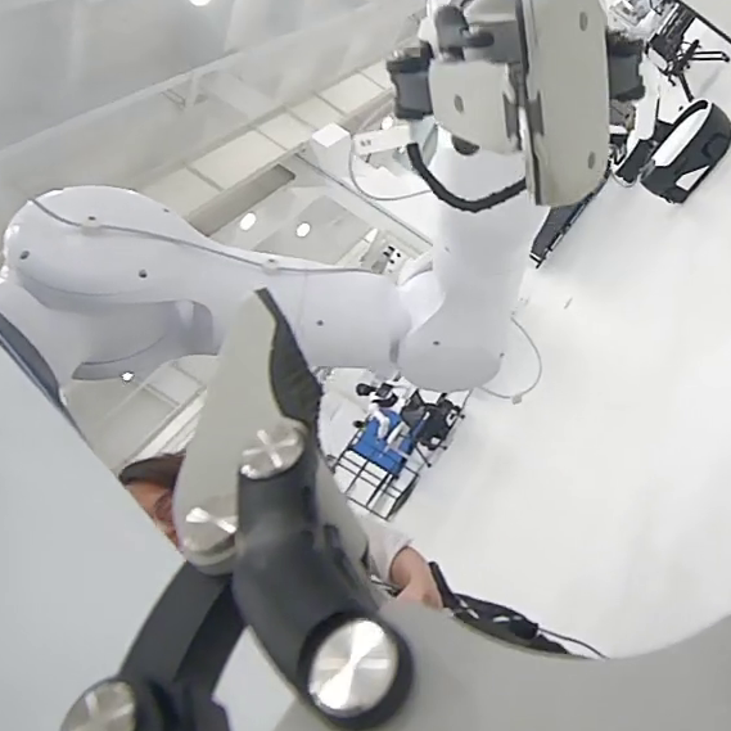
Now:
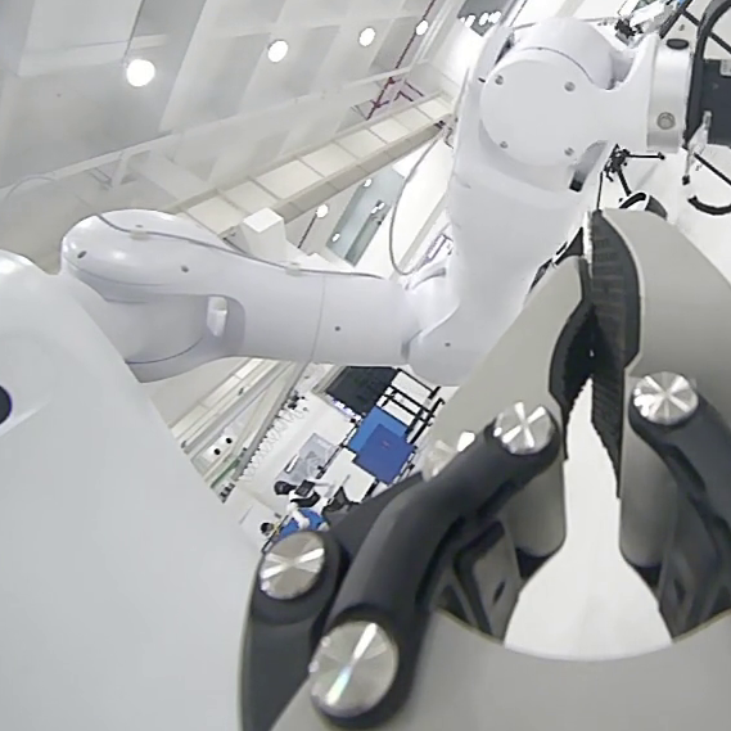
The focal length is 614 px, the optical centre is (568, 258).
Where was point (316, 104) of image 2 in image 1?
[373, 17]
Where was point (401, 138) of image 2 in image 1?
hidden
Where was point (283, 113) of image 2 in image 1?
[340, 29]
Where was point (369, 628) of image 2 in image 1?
on the gripper
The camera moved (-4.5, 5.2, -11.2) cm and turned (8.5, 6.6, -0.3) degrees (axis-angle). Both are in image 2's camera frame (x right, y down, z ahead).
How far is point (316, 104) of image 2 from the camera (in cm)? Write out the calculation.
In image 1: (373, 17)
Lens distortion: too large to triangulate
Depth by eye ≈ 587.7 cm
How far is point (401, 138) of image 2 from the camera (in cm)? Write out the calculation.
In image 1: hidden, so can't triangulate
Depth by eye ≈ 632.2 cm
